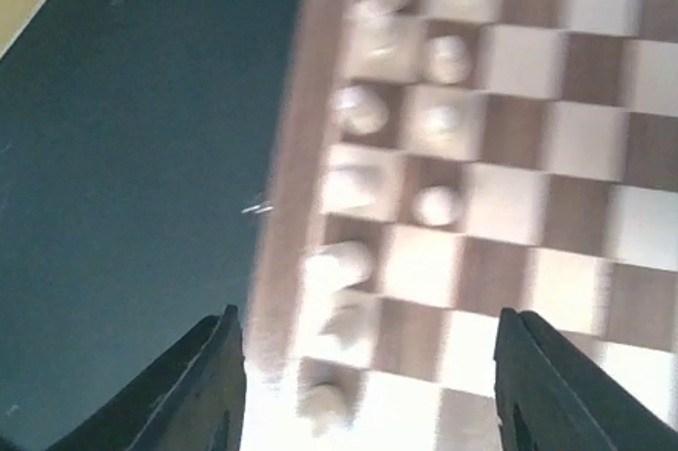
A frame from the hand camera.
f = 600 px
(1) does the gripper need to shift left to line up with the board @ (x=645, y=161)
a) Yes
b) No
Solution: b
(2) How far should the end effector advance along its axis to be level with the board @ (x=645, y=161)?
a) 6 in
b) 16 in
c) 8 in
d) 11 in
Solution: a
